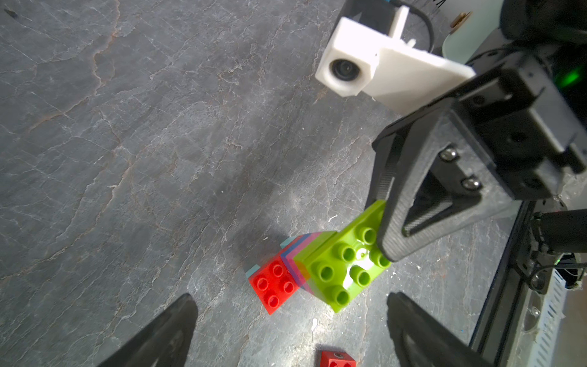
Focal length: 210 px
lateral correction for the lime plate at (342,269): right
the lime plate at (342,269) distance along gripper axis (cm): 2.2
